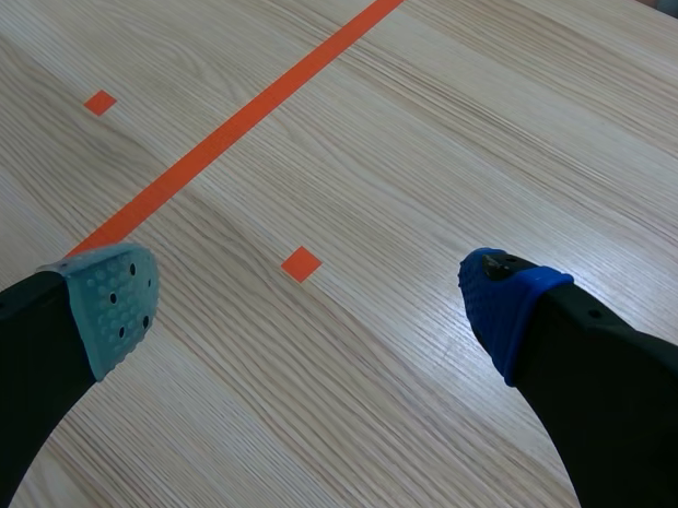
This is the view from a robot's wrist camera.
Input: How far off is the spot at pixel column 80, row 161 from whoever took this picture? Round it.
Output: ~32 cm
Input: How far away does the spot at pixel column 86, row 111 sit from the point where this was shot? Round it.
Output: ~34 cm
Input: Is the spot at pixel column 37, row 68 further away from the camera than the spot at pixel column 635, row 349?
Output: yes
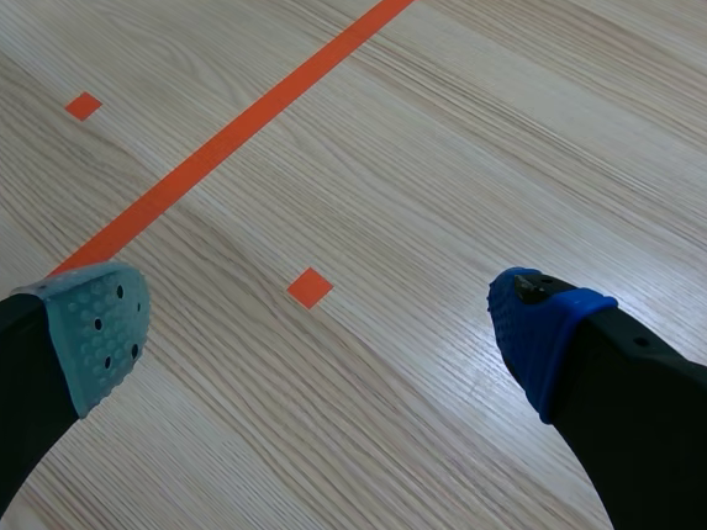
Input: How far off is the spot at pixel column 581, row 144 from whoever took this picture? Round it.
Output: ~33 cm
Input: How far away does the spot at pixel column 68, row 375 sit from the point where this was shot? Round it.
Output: ~9 cm
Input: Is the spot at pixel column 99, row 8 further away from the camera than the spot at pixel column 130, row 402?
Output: yes
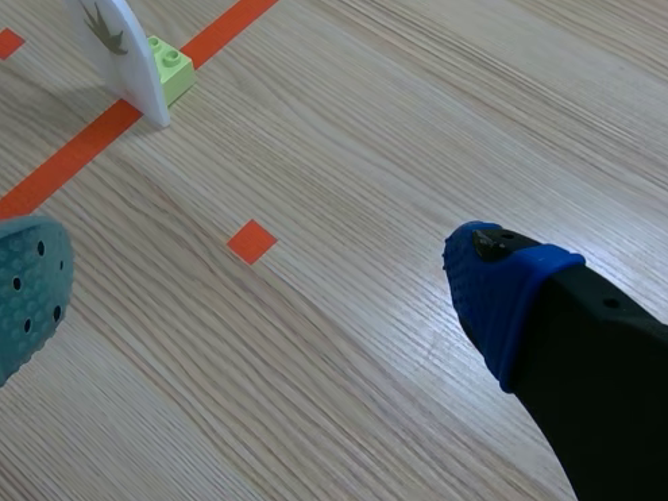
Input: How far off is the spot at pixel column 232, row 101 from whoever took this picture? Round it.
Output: ~32 cm
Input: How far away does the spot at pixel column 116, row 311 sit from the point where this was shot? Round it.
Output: ~27 cm
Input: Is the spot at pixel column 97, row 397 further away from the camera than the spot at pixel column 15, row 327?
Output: yes
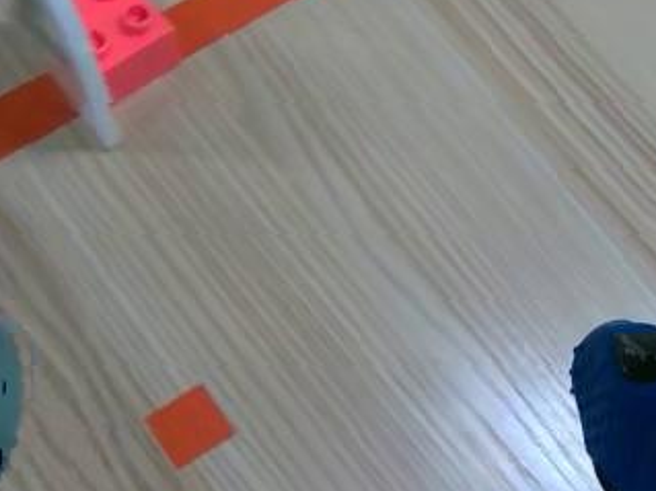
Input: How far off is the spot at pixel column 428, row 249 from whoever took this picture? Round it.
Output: ~27 cm
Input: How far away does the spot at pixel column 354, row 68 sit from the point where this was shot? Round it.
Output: ~29 cm
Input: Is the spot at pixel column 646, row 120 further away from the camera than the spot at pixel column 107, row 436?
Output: yes
